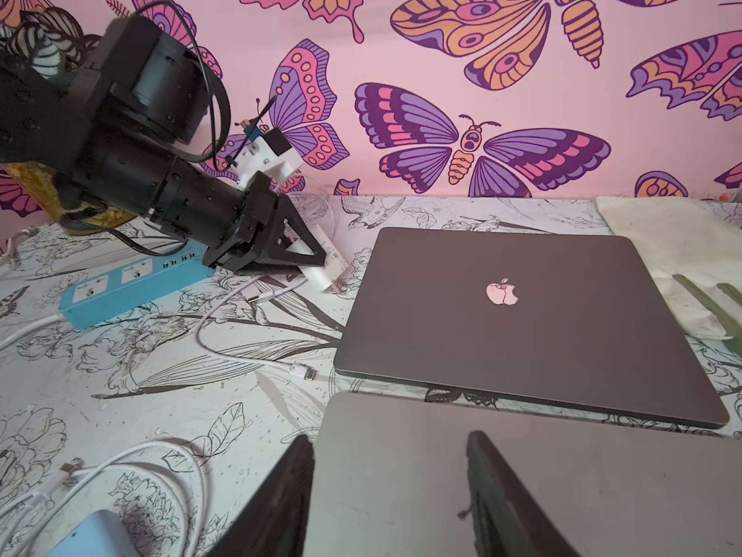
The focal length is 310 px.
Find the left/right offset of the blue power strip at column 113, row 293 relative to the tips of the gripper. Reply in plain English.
The TCP must translate sideways to align with the blue power strip at column 113, row 293, by 0.324 m left.
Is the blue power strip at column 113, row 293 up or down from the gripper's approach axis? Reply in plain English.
In the gripper frame, pointing straight at the blue power strip at column 113, row 293 requires the gripper to move down.
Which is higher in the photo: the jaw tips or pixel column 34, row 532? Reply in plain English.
In the photo, the jaw tips appear higher than pixel column 34, row 532.
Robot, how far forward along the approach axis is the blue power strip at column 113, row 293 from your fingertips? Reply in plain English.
In the gripper's forward direction, the gap from the tips to the blue power strip at column 113, row 293 measures 0.252 m.
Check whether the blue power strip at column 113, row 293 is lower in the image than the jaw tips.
No.
